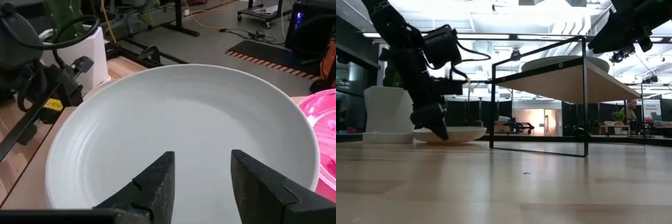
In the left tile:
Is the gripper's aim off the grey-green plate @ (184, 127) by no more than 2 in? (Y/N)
Y
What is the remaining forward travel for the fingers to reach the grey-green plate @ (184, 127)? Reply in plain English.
Projected onto the approach axis, the distance from the fingertips to the grey-green plate @ (184, 127) comes to 0.100 m.
